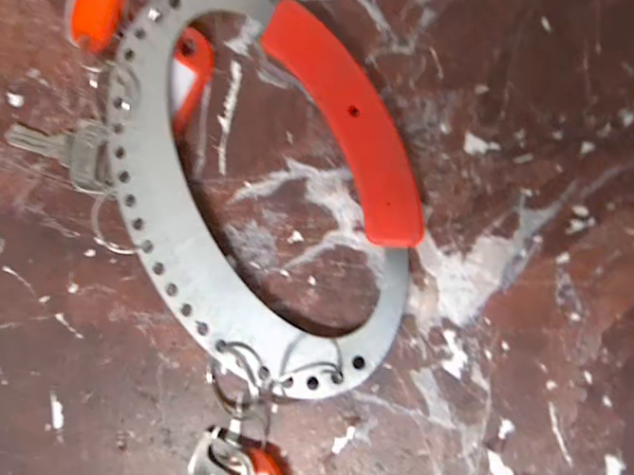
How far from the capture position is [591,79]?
0.597 feet

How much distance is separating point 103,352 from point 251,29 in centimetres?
12.1

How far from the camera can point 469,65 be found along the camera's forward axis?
0.625ft

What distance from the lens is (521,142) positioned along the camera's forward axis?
18.8 cm

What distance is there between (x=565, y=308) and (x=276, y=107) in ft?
0.333

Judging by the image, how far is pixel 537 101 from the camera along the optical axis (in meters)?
0.186

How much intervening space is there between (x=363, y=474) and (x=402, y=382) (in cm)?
3.0

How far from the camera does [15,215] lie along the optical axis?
24.1cm

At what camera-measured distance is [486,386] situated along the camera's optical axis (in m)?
0.197

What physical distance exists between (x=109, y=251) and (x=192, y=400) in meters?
0.058

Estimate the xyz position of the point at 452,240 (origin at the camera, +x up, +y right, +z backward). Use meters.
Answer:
(0.000, 0.038, -0.196)

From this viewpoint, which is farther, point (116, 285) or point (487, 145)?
point (116, 285)

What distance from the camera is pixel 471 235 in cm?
19.4

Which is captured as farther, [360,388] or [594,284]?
[360,388]

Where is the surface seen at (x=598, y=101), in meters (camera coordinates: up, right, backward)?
(0.035, 0.075, -0.182)

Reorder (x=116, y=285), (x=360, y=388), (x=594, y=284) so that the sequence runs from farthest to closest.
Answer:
(x=116, y=285)
(x=360, y=388)
(x=594, y=284)

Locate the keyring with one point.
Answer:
[177, 227]

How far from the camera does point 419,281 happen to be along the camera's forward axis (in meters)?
0.199
